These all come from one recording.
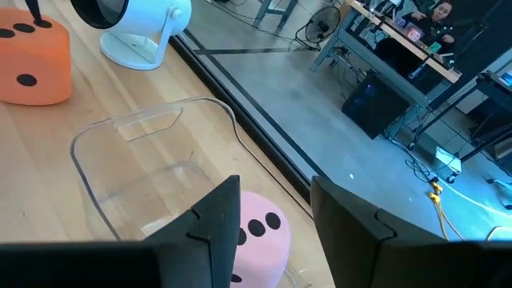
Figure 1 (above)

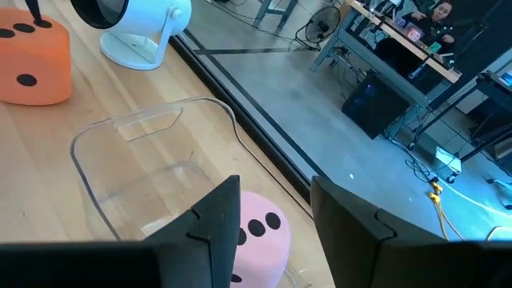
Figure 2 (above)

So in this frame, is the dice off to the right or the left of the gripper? left
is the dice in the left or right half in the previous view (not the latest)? left
